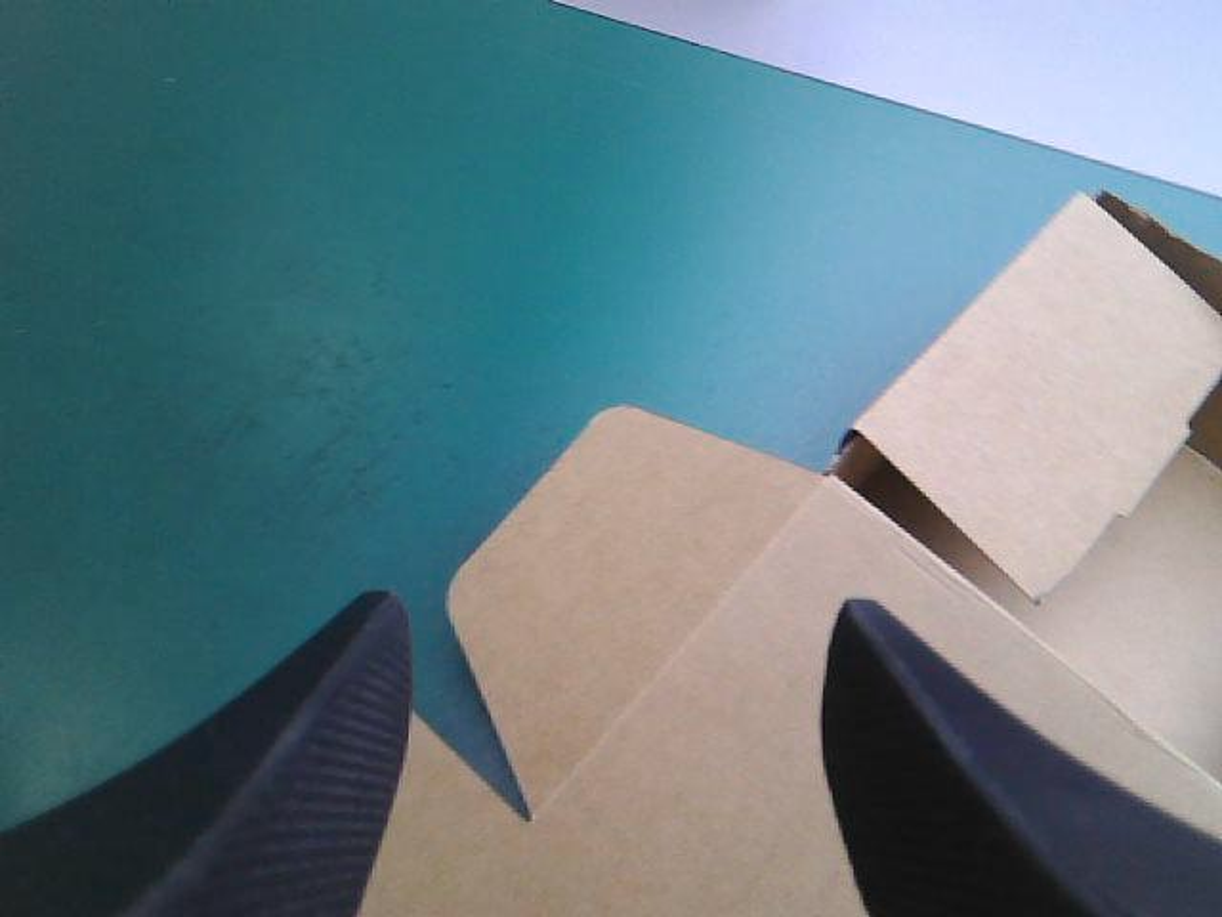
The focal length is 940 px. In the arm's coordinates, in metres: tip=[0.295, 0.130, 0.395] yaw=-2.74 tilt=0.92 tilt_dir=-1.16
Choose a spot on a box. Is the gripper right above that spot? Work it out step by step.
Box: at (764, 726)
Spot straight below the gripper: (610, 888)
Error right in the picture ≈ 0.057 m
Error up in the picture ≈ 0.052 m
Picture right, in the arm's axes = (cos(yaw), sin(yaw)) = (cos(-2.74), sin(-2.74)) = (-0.920, -0.391)
Picture up, in the arm's axes = (-sin(yaw), cos(yaw)) = (0.391, -0.920)
Move = error right × picture right + error up × picture up = 0.057 × (-0.920, -0.391) + 0.052 × (0.391, -0.920) = (-0.032, -0.070) m
Goal = tip + move = (0.295, 0.130) + (-0.032, -0.070) = (0.263, 0.060) m
Distance to move = √((-0.032)² + (-0.070)²) = 0.077 m
Lined up (within 0.02 m)? 0.077 ≥ 0.02, so no
